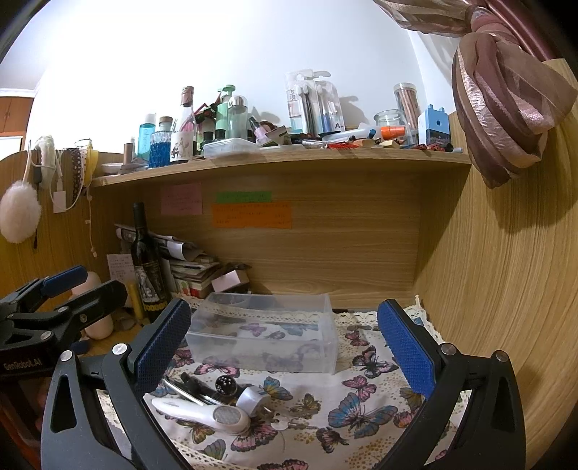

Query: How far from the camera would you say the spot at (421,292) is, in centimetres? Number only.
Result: 43.2
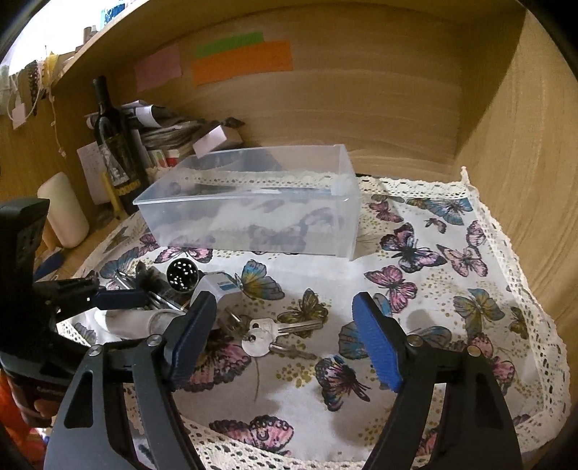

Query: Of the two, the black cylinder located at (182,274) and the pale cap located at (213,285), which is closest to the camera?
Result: pale cap
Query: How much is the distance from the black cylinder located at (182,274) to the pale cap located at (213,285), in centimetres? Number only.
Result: 5.7
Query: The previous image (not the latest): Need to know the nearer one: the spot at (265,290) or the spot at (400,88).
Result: spot at (400,88)
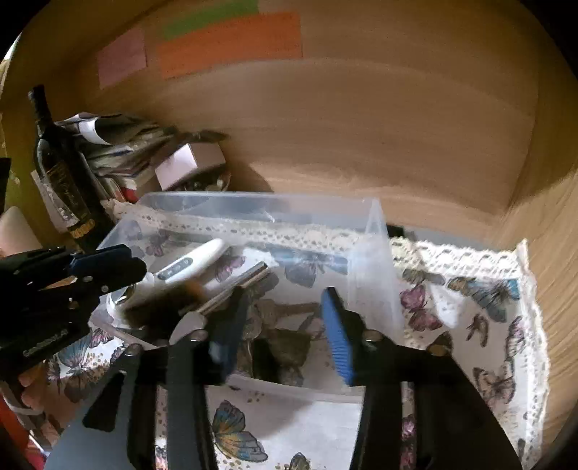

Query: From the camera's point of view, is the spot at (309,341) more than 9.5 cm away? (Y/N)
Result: Y
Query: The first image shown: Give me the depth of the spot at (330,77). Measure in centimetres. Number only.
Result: 40.7
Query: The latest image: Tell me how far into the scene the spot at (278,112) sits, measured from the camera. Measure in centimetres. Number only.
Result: 23.9
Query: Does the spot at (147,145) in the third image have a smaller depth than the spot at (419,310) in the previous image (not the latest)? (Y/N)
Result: N
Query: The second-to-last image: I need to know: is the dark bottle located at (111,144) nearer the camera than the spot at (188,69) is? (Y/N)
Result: Y
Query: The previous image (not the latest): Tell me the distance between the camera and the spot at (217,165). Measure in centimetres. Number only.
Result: 35.1
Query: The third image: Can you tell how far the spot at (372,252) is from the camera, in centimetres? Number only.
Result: 17.8
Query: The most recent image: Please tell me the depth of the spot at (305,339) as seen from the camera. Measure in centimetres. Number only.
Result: 17.2
